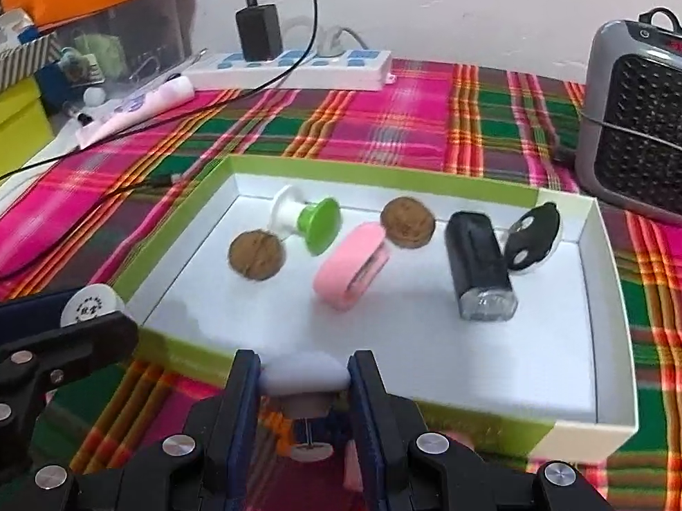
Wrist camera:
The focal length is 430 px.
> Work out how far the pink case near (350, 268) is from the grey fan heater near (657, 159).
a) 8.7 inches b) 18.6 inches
a)
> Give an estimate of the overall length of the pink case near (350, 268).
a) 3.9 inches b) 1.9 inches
b)
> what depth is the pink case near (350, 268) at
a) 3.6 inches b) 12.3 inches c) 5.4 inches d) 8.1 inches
d)
